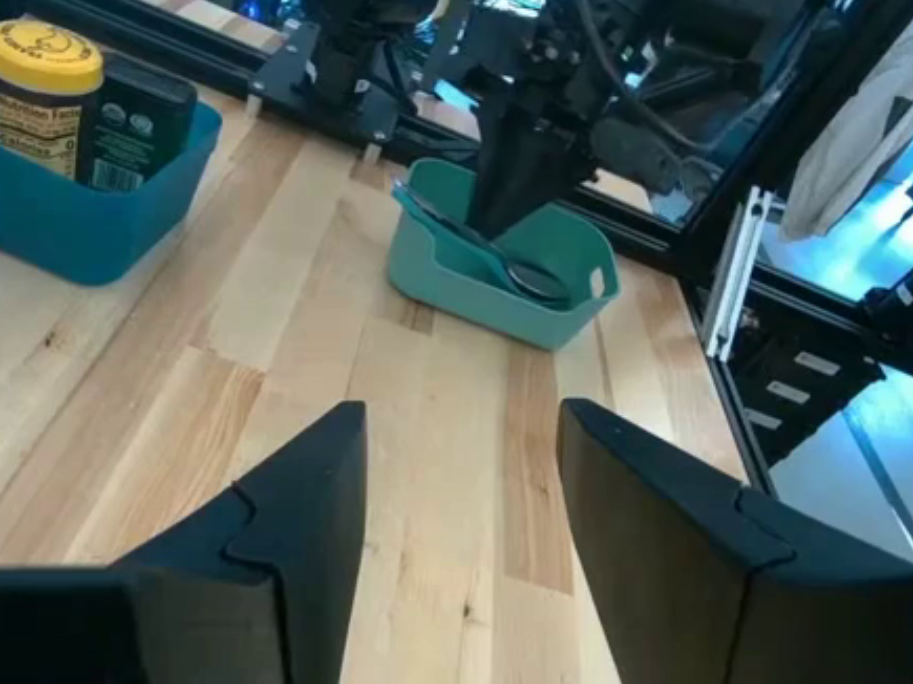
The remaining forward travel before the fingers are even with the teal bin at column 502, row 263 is 0.358 m.
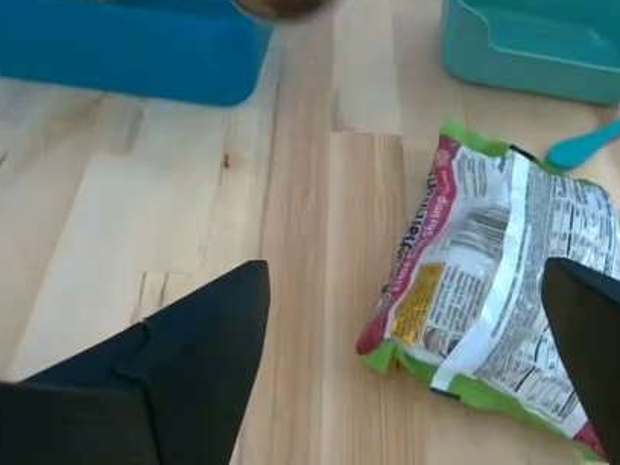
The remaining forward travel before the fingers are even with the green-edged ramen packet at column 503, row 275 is 0.086 m.
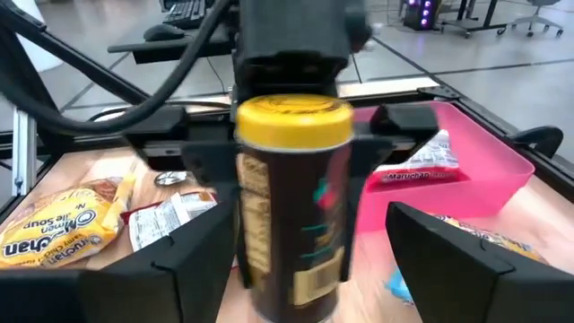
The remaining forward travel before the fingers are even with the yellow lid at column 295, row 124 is 0.007 m.
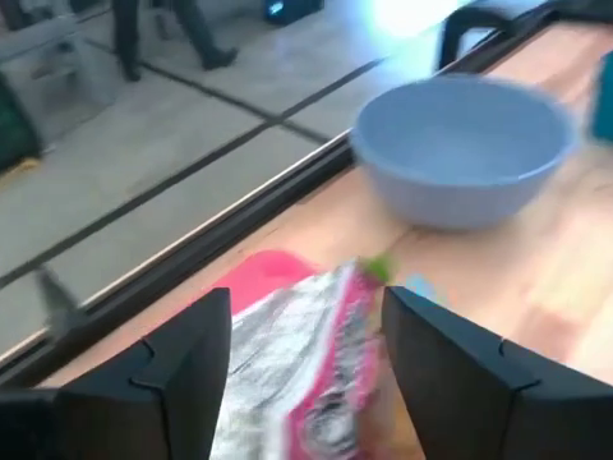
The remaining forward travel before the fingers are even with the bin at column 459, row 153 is 0.264 m.
